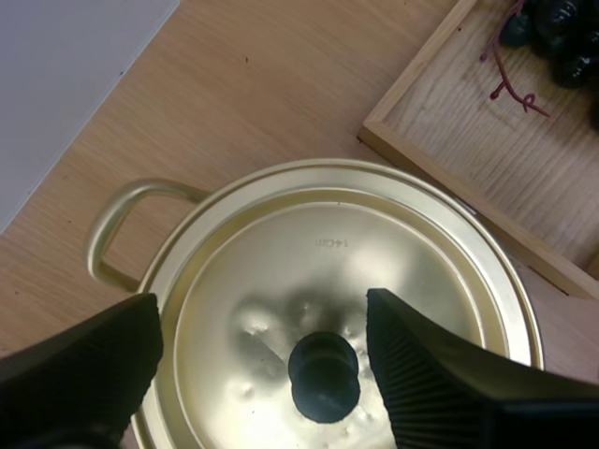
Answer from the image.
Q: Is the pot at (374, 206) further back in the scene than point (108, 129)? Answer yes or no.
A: no
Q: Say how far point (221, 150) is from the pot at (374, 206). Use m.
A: Close to 0.120 m.
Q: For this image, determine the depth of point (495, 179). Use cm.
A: Around 21.4 cm.
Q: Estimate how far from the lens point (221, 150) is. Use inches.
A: About 9.1 in from the camera.
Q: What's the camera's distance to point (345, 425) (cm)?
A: Roughly 14.8 cm from the viewpoint.
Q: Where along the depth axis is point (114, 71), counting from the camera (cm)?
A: About 23.5 cm.
